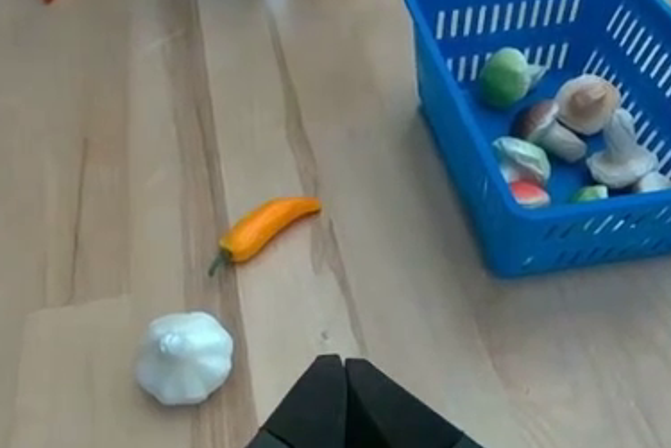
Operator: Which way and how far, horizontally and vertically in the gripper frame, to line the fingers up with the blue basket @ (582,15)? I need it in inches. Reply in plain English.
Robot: To line the gripper up with the blue basket @ (582,15) in its own frame, it should move 5.4 in right and 3.1 in up.
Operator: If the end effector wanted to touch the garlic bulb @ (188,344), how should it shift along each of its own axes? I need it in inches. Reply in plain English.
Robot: The hand-frame displacement from the fingertips to the garlic bulb @ (188,344) is 1.9 in left, 1.5 in down and 3.6 in forward.
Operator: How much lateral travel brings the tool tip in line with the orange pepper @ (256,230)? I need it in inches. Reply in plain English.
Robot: Measured left/right from the fingertips, the orange pepper @ (256,230) sits 1.0 in left.
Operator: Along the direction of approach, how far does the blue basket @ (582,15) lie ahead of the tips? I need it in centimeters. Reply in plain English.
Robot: Along the tool axis, the blue basket @ (582,15) sits beyond the tool tip by 23.1 cm.
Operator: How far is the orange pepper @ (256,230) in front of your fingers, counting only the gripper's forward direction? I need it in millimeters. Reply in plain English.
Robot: Ignoring sideways offset, the orange pepper @ (256,230) is ahead of the fingertips along the gripper's pointing direction by 153 mm.
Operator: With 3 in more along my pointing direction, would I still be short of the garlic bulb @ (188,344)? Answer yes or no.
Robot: Yes
